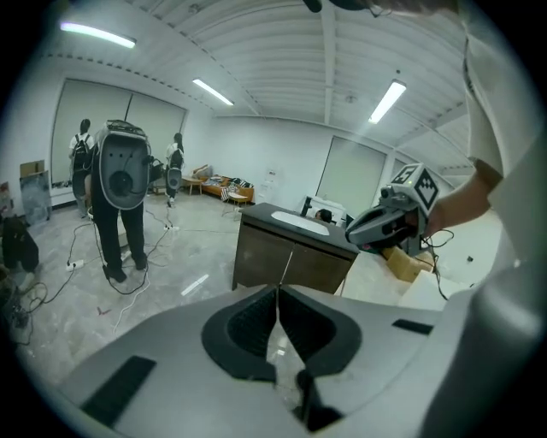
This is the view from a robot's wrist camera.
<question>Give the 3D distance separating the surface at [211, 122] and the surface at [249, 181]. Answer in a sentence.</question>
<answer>I get 8.8 feet.</answer>
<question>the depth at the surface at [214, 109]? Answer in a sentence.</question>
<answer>The depth is 10.9 feet.</answer>
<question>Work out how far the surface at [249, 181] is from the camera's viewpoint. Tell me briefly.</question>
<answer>12.7 feet, roughly.</answer>
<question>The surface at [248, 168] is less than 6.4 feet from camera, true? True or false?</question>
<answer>false</answer>
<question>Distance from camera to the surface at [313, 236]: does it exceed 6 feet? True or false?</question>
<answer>false</answer>
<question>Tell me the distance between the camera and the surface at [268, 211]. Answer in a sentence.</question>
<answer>The camera is 3.3 feet from the surface at [268, 211].</answer>
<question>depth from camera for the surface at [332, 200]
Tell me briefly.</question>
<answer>About 11.1 feet from the camera.</answer>
